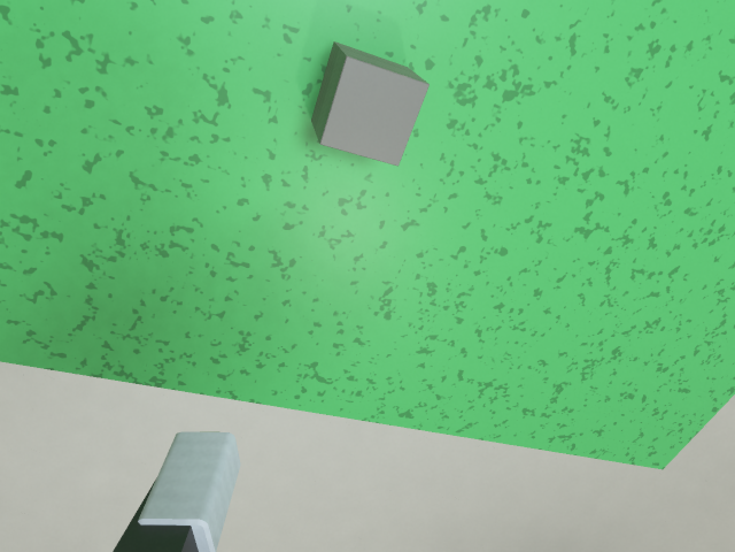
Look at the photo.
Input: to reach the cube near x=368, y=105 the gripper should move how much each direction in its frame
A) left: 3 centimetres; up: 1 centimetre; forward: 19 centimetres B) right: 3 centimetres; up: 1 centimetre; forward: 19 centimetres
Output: A
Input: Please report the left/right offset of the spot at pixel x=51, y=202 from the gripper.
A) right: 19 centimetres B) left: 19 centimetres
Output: B
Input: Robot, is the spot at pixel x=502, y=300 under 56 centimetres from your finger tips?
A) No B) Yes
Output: B
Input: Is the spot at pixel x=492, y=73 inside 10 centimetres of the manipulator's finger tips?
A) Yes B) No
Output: B
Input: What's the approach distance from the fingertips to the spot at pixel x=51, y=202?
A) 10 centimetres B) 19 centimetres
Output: B
